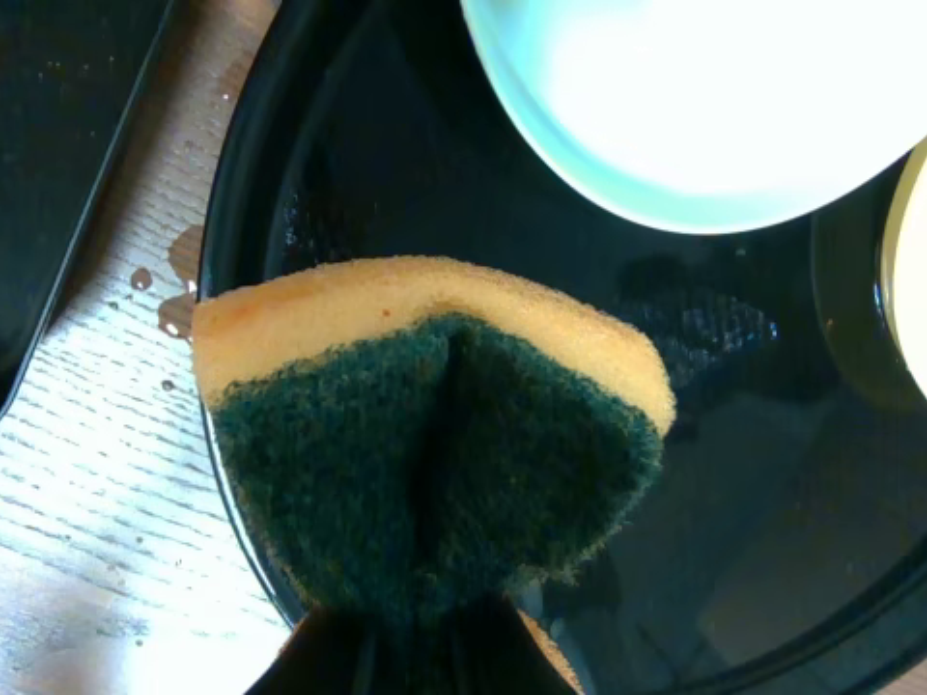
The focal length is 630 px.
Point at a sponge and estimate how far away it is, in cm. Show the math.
Location: (441, 406)
Endpoints: (387, 259), (506, 591)
Apparent size = √((506 − 387)² + (591 − 259)²) = 353 px
Real size ≈ 4.2 cm
Depth = focal length × real size ÷ apparent size = 630 × 4.2 ÷ 353 = 7.5 cm
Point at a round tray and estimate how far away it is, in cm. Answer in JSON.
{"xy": [819, 543], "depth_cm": 26.4}
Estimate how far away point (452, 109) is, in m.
0.184
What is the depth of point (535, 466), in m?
0.070
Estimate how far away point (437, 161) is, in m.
0.187
